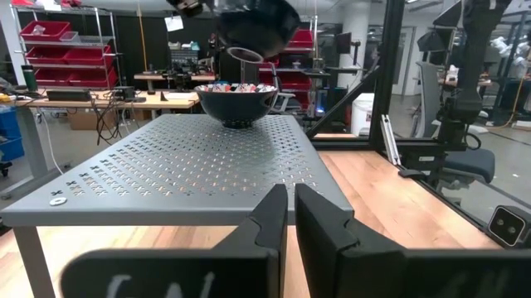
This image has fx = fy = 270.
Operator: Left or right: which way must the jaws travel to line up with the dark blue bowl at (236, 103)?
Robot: left
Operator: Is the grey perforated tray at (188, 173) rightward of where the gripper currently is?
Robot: nope
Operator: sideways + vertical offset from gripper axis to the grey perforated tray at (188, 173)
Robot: left 3.1 in, down 1.7 in
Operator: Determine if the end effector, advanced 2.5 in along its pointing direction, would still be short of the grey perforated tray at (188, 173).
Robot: yep
